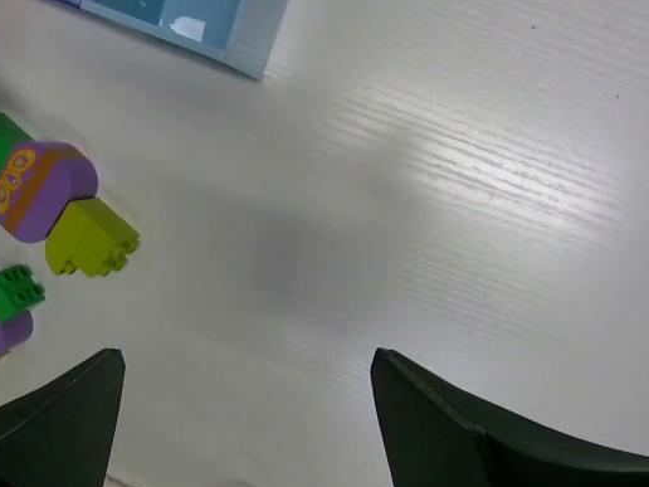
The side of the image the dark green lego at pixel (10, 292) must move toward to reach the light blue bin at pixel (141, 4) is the right.
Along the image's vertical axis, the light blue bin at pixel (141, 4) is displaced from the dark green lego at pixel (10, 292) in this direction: up.
